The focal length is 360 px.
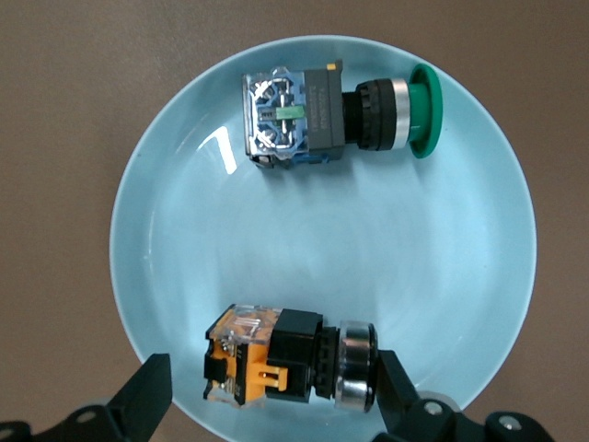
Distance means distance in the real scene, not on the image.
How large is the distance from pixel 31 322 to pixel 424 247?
19.1cm

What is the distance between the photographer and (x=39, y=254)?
0.169 meters

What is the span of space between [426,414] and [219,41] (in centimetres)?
17.3

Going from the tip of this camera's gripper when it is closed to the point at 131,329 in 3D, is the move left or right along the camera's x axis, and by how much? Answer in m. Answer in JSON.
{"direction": "left", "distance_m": 0.060}

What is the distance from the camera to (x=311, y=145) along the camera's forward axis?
14.0cm

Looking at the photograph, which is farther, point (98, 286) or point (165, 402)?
point (98, 286)

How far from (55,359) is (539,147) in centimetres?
25.5

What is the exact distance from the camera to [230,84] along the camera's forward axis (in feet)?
0.513

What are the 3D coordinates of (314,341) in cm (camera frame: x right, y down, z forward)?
(0.6, 4.4, 13.5)

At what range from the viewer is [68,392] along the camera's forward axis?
0.170 metres

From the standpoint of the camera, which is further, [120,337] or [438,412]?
[120,337]

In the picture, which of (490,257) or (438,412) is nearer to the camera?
(438,412)

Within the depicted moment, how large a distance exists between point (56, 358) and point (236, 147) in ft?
0.435

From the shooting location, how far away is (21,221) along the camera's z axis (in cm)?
16.8

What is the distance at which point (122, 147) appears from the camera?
168 millimetres

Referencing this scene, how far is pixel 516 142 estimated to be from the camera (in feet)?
0.562

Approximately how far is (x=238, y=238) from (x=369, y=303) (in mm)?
69

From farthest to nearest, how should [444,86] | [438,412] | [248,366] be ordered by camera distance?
[444,86]
[248,366]
[438,412]

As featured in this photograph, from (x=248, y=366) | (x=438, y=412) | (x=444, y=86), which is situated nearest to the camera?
(x=438, y=412)

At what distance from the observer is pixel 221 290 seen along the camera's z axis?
0.167 m

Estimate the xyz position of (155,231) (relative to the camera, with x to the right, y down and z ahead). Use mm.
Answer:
(-66, 3, 164)

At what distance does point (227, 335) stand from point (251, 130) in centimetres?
8.0

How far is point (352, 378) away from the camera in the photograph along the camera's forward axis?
0.430ft

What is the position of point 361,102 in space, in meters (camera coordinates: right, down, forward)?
(0.026, -0.050, 0.145)

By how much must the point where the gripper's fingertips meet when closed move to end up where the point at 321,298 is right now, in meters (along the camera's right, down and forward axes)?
(0.022, -0.027, 0.004)

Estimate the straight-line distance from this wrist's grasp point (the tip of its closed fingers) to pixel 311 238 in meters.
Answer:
0.058

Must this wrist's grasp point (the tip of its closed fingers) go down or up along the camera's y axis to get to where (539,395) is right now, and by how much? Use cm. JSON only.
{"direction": "down", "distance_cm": 2.2}
